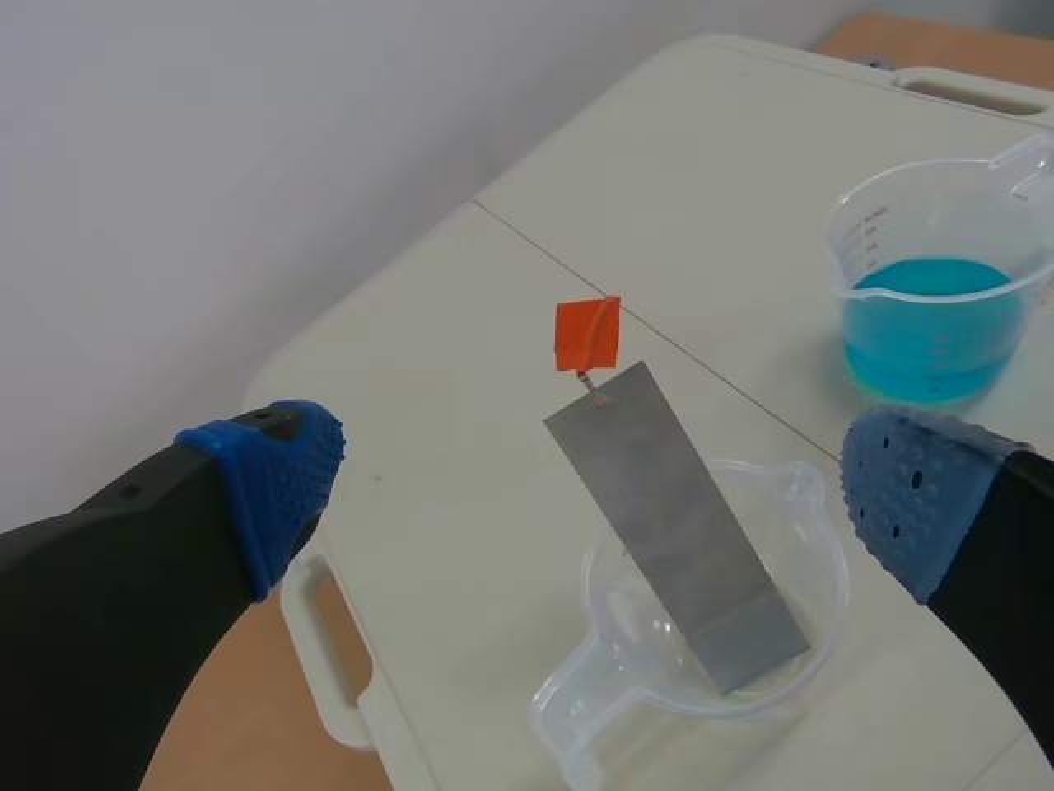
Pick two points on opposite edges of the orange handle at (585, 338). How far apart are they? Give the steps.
True size ~ 2.1 cm
Edges: (555, 338), (618, 338)
Size in pixels = 618 - 555 = 63 px
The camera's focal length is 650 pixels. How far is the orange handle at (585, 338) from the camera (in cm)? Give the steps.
Distance from the camera = focal length * true size / size in pixels = 650 * 2.1 / 63 = 21.7 cm
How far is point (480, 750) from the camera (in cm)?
30.6
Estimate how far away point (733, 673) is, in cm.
28.1
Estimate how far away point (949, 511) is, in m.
0.083
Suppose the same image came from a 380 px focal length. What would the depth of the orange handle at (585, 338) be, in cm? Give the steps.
Distance from the camera = focal length * true size / size in pixels = 380 * 2.1 / 63 = 12.7 cm
